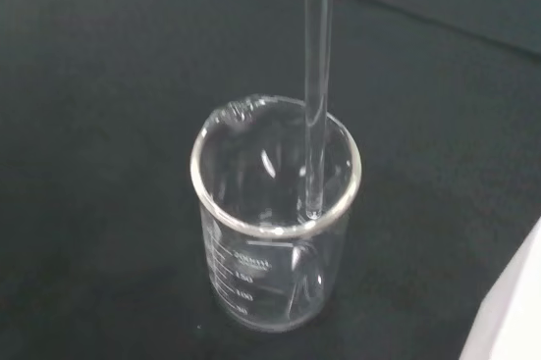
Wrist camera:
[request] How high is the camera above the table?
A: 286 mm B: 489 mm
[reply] A
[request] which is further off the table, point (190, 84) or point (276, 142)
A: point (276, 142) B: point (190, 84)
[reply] A
